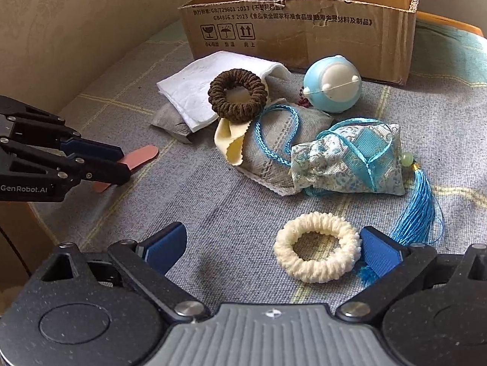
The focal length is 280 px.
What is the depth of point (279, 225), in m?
0.167
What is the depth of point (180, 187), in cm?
19.6
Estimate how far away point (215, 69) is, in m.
0.262
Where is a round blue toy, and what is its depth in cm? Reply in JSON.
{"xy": [331, 82], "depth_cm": 20.0}
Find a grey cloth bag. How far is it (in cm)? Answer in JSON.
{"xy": [258, 167], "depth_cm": 18.0}
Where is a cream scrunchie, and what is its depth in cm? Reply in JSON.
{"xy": [311, 271], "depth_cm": 13.2}
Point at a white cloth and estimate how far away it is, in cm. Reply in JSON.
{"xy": [187, 89], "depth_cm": 23.6}
